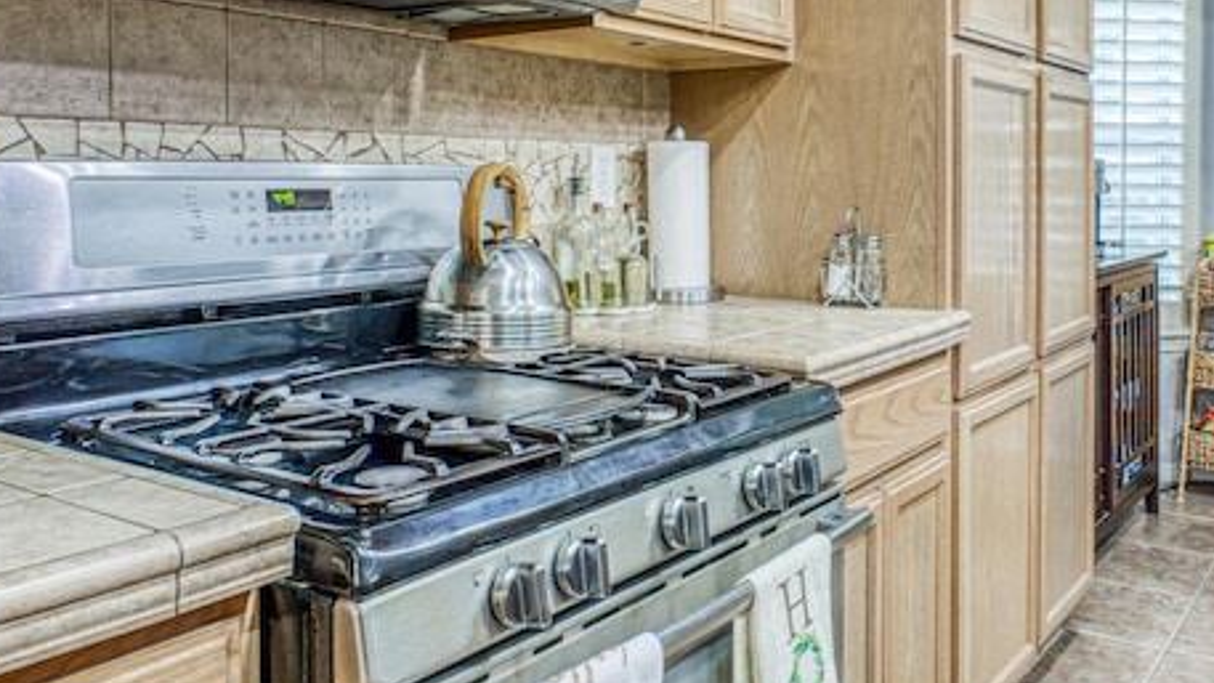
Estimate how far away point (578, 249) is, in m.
2.262
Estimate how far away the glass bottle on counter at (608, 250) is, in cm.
230.9
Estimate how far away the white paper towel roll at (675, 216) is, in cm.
243.0
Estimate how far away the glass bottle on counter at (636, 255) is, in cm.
233.0
